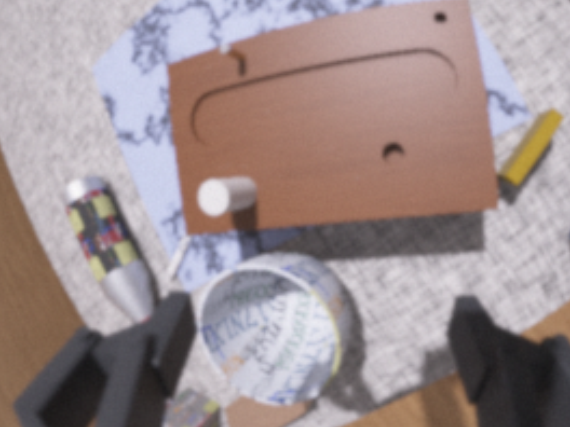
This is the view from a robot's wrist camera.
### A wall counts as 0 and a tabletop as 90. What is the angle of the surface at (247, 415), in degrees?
48°

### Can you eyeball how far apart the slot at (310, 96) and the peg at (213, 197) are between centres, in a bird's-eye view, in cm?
7 centimeters

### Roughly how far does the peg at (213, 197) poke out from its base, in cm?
3 centimeters

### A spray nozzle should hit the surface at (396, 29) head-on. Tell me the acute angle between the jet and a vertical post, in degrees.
0°

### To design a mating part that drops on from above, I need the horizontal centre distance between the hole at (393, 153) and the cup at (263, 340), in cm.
14 centimeters

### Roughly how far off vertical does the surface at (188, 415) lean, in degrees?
0°

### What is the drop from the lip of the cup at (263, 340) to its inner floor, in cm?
8 centimeters

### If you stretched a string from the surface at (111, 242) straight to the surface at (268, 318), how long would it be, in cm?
16 centimeters

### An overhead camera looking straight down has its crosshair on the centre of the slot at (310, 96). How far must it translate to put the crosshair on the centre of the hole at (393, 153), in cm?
5 centimeters

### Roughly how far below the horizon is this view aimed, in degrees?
67°

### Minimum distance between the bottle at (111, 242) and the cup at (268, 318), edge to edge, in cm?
10 centimeters

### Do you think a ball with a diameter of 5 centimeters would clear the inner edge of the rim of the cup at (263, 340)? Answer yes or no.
yes

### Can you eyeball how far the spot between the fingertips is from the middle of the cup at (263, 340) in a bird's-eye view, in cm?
9 centimeters

